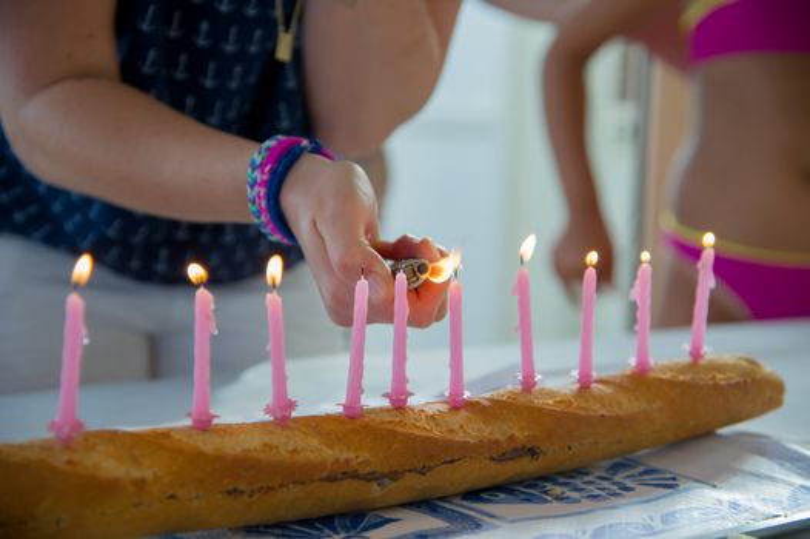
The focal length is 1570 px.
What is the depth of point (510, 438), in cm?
88.3
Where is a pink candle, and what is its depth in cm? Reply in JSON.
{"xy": [73, 356], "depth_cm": 74.1}
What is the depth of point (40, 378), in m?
1.12
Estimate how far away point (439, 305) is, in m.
0.89
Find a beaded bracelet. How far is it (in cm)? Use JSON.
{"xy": [273, 182], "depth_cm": 86.3}
